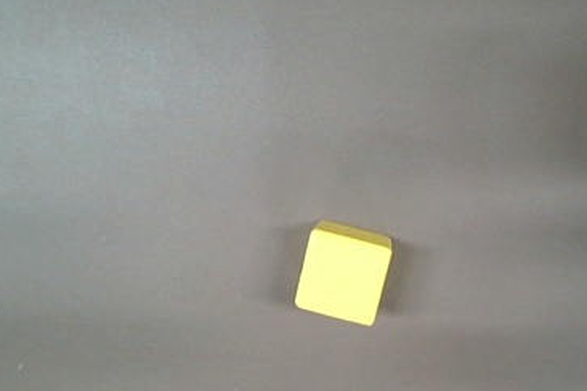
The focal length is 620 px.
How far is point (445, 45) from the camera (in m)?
0.396
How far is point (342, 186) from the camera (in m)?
0.414
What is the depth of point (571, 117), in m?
0.399
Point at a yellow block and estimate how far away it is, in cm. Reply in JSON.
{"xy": [347, 258], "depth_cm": 37.3}
